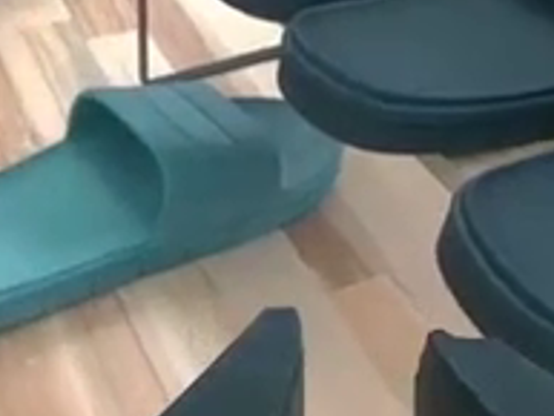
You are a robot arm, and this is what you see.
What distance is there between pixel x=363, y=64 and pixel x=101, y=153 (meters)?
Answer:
0.224 meters
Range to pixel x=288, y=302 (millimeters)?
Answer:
481 millimeters
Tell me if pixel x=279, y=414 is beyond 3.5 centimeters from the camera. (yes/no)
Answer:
Yes
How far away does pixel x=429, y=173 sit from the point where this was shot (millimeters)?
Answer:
564 millimeters
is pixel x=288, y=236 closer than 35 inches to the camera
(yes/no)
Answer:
Yes
